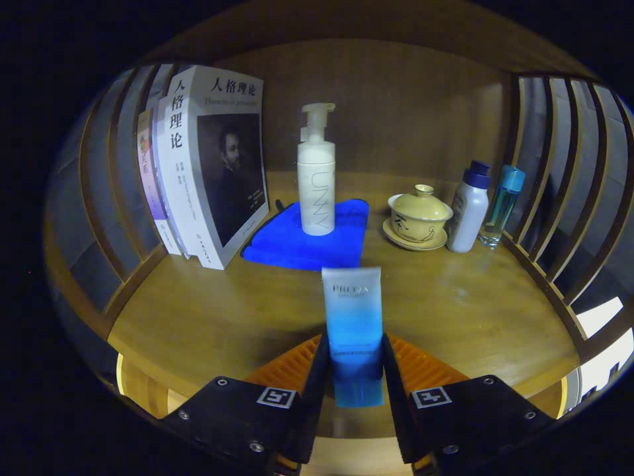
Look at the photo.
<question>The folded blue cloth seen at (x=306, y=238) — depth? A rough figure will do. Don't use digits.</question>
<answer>Twenty-five centimetres</answer>
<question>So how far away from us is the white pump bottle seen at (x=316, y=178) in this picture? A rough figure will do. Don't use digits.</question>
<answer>Twenty-three centimetres</answer>
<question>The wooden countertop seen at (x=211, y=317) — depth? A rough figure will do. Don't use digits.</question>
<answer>Eighteen centimetres</answer>
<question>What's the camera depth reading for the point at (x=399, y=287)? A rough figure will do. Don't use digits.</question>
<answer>Twenty centimetres</answer>
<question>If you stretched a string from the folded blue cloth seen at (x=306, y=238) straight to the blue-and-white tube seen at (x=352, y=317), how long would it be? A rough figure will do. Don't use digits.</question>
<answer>Fifteen centimetres</answer>
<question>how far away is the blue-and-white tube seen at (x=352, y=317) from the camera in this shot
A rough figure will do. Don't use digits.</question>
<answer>Twelve centimetres</answer>
